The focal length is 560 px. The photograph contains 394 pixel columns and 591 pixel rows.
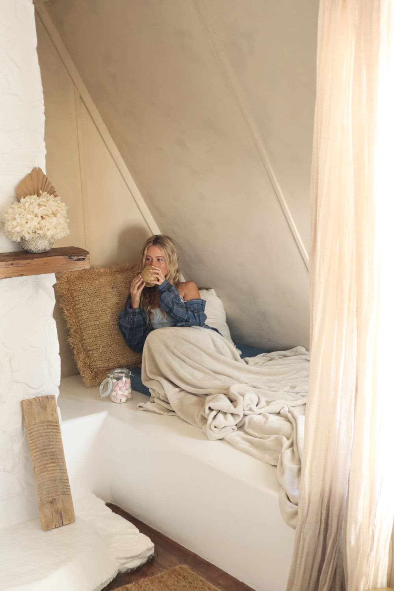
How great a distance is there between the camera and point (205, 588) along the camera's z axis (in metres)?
2.16

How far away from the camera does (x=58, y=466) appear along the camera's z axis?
236 cm

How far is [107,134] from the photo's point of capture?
3438mm

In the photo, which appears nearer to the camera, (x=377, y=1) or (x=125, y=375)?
(x=377, y=1)

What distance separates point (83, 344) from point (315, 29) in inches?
79.3

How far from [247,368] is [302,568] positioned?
1380 millimetres

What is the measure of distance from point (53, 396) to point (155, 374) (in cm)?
69

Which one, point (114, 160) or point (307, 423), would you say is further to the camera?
point (114, 160)

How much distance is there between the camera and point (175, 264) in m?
3.36

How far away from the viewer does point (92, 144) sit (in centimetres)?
340

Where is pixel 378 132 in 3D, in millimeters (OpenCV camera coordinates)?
(445, -399, 1381)

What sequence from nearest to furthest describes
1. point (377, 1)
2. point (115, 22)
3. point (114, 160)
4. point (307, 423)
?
1. point (377, 1)
2. point (307, 423)
3. point (115, 22)
4. point (114, 160)

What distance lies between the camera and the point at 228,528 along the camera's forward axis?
2252 mm

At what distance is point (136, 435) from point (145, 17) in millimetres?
1942

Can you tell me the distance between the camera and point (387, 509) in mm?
1466

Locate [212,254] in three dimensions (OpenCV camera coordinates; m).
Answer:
(0.10, -0.25, 3.48)

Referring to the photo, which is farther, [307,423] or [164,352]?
[164,352]

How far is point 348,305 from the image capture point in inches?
59.0

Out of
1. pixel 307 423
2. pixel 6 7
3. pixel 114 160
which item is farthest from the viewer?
pixel 114 160

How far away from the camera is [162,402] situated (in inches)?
111

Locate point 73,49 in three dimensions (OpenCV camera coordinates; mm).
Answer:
(-689, -1373, 3145)

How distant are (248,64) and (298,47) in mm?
287

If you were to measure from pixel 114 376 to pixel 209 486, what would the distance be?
93cm
